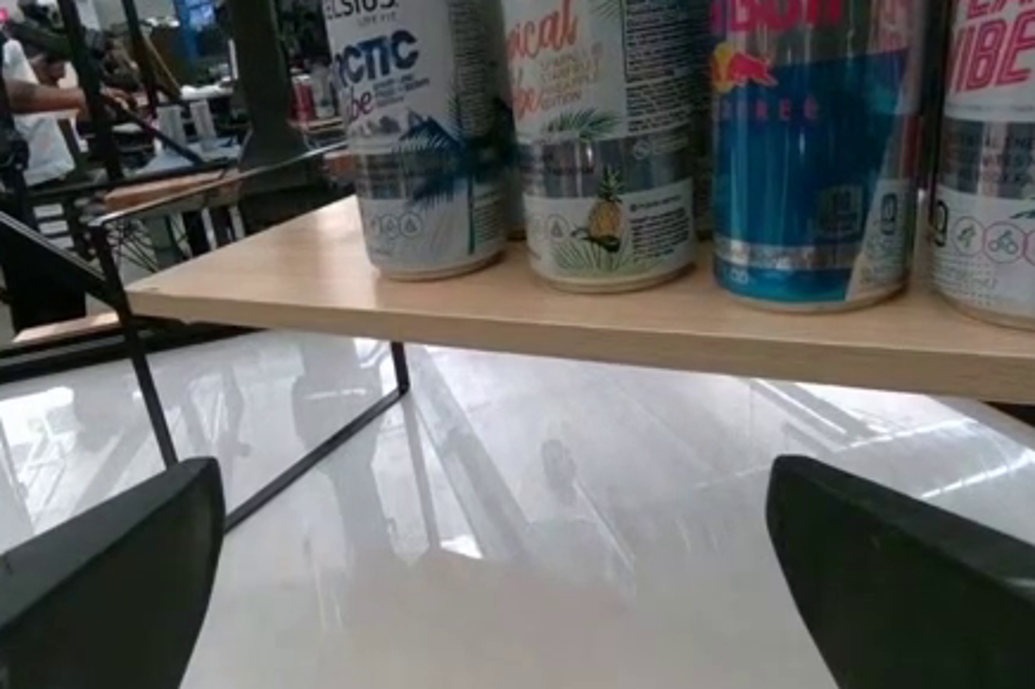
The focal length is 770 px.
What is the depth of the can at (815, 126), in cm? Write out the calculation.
Real span ~ 5.0 cm
Edges: (718, 124), (920, 129)
Span in pixels = sqrt((920 - 718)**2 + (129 - 124)**2) = 202 px
Distance from the camera = focal length * real span / span in pixels = 770 * 5.0 / 202 = 19.1 cm
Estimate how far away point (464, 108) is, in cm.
27.0
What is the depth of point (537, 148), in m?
0.24
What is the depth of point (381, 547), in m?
0.40
